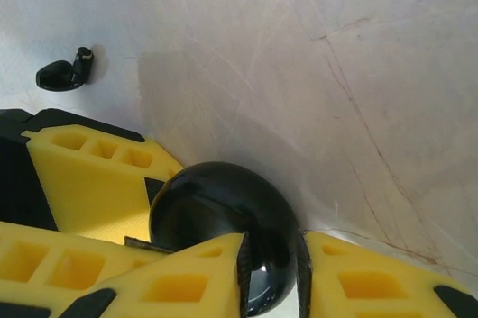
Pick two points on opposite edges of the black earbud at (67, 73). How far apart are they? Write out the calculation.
True size ≈ 1.4 cm
Endpoints: (60, 61), (75, 87)
Apparent size = √((75 - 60)² + (87 - 61)²) = 30 px
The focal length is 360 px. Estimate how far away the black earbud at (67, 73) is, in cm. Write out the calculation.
Distance = focal length · true size / apparent size = 360 · 1.4 / 30 = 16.8 cm
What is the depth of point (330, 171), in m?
0.09
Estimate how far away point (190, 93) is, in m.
0.12
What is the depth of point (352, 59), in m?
0.08
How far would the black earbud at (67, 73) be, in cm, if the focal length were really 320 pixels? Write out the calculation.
Distance = focal length · true size / apparent size = 320 · 1.4 / 30 = 14.9 cm
